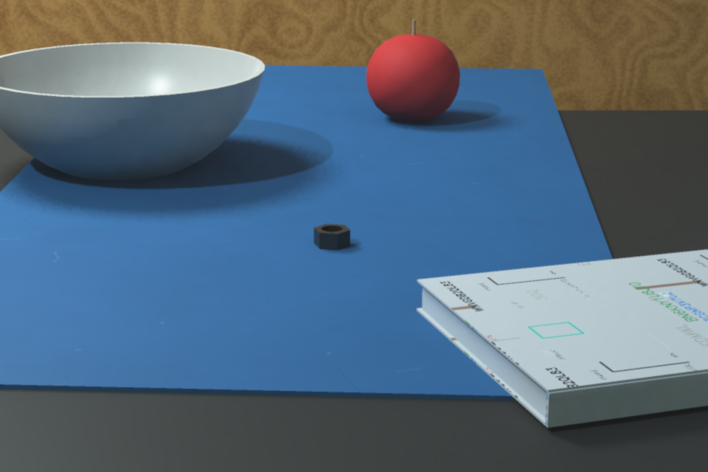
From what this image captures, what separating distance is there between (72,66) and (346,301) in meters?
0.36

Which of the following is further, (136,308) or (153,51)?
(153,51)

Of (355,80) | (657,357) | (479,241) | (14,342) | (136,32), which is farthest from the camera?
(136,32)

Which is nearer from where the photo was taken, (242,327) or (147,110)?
(242,327)

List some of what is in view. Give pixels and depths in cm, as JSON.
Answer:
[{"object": "bowl", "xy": [125, 122], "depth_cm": 84.6}]

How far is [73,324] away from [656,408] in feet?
0.81

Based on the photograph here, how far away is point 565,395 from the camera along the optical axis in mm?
568

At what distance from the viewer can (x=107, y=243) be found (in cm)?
78.1

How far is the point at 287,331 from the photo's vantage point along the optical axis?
664 millimetres

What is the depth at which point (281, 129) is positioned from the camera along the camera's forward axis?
1.02 metres

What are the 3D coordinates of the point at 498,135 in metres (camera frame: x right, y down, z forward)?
(0.093, -0.065, 1.011)

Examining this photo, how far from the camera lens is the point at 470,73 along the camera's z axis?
120.9 cm

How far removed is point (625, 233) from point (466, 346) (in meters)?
0.20

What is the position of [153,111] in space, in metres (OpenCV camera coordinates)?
(-0.108, -0.067, 0.846)

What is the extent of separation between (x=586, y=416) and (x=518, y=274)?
129 millimetres

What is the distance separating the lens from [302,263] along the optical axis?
752mm

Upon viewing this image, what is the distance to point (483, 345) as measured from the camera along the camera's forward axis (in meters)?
0.63

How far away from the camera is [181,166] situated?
900 mm
